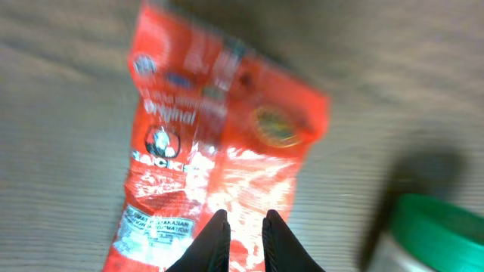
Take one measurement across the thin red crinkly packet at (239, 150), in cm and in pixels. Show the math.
True size ≈ 10.3 cm
Opposite edges: (132, 138), (303, 158)
Apparent size = √((303 - 132)² + (158 - 138)²) = 172 px
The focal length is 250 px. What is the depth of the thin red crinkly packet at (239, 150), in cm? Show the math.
Depth = focal length · true size / apparent size = 250 · 10.3 / 172 = 15.0 cm
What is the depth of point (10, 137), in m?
0.150
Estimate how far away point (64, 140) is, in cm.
15.3
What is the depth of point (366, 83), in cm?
16.0
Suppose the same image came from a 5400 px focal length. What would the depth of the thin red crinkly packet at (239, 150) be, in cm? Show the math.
Depth = focal length · true size / apparent size = 5400 · 10.3 / 172 = 323.4 cm
